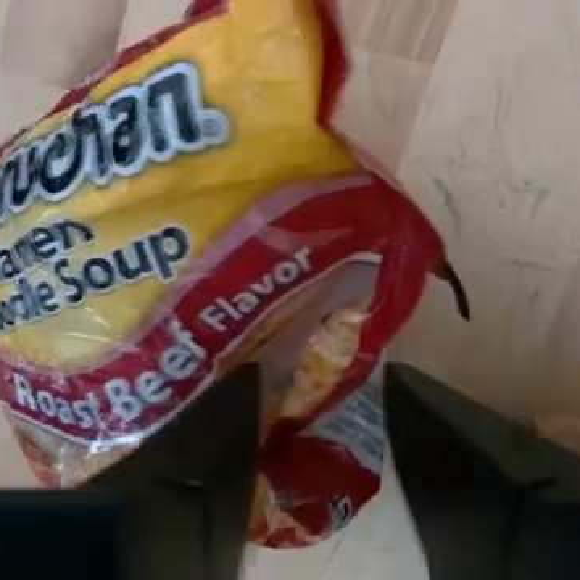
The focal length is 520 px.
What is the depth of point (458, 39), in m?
0.12
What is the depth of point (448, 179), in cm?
12.8
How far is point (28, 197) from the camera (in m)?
0.10
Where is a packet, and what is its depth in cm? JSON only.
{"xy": [182, 240], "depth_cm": 8.9}
